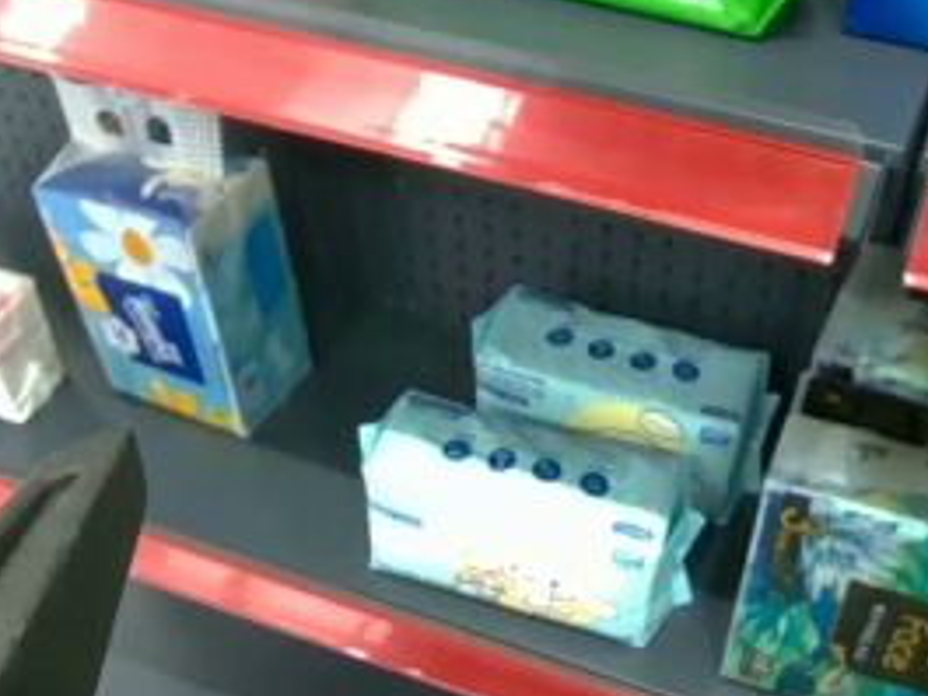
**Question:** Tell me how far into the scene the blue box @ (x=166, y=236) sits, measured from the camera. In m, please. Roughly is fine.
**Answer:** approx. 0.73 m

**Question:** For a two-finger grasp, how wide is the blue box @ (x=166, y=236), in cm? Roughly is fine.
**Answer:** approx. 16 cm

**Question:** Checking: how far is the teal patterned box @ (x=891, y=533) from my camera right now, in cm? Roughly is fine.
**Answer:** approx. 58 cm

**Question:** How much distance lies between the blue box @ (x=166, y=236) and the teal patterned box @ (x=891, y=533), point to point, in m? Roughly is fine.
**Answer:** approx. 0.48 m

